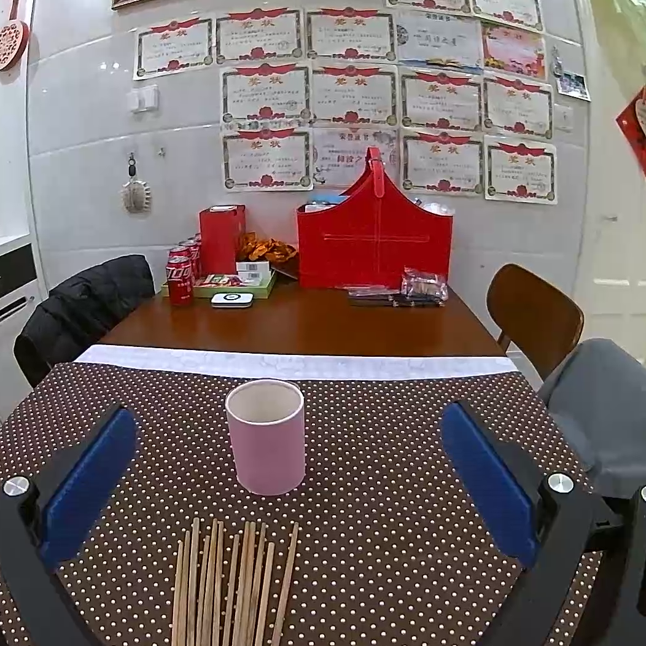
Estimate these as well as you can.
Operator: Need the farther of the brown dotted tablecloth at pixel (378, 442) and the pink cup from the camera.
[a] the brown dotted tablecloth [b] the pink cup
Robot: a
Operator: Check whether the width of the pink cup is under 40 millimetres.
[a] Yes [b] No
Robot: b
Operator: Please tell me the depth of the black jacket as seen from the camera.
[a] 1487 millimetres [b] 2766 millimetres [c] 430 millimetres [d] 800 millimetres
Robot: d
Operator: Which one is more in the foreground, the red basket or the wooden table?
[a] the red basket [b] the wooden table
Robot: b
